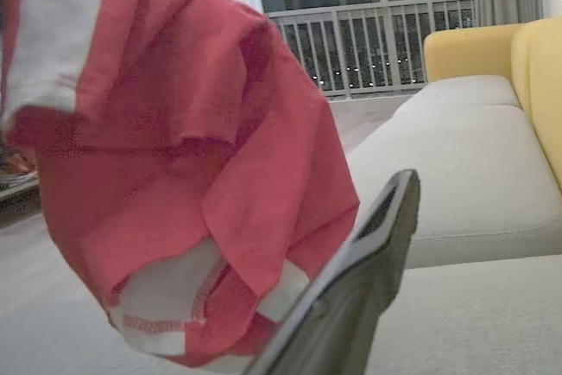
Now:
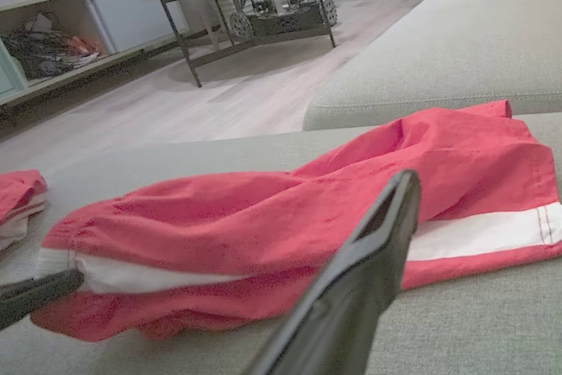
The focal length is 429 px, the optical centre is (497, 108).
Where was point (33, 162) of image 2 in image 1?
out of view
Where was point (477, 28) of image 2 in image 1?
[428, 162]
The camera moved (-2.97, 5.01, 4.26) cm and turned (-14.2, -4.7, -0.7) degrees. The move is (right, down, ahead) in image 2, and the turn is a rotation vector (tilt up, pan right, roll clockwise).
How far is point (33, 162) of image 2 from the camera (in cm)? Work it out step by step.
Same point in image 1: out of view, so can't triangulate
Depth by eye ~ 138.0 cm
